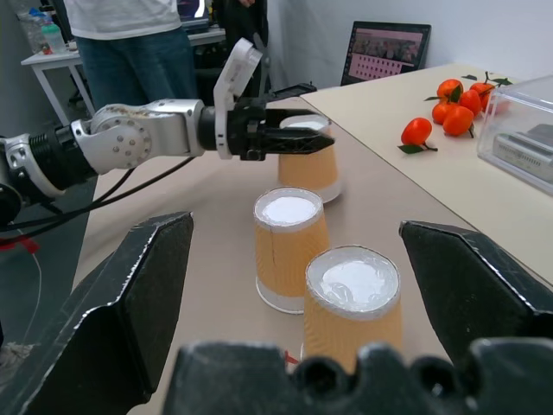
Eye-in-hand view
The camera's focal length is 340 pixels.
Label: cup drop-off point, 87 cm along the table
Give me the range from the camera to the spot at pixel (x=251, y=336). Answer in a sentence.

From where the picture was taken, the spot at pixel (x=251, y=336) is about 26.4 centimeters away.

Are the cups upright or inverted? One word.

Inverted

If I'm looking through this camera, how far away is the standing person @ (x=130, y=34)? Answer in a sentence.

Looking through the camera, the standing person @ (x=130, y=34) is about 99.6 centimeters away.

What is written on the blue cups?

The cups are tan and white rather than blue, and no writing is visible on them.

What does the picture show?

A robot arm reaches over a table with three upside-down paper cups, while small orange-red fruits and a clear plastic box sit on a nearby surface.

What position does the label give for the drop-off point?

87 cm along the table

